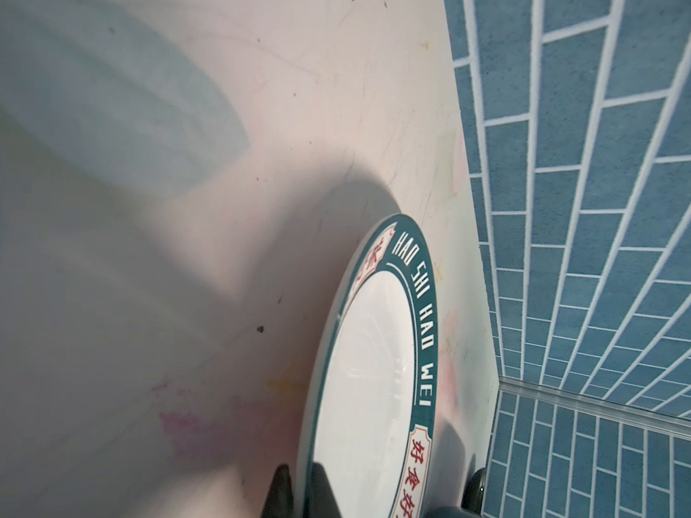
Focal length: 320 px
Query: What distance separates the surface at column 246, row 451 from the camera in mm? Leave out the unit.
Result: 96
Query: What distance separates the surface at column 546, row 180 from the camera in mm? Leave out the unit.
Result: 370
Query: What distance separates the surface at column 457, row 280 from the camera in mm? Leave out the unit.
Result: 348
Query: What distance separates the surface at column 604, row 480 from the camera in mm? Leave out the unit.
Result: 806
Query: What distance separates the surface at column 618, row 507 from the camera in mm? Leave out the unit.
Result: 775
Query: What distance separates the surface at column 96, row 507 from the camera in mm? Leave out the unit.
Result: 57
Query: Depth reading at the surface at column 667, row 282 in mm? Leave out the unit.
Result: 443
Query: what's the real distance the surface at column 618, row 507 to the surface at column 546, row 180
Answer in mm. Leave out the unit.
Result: 831
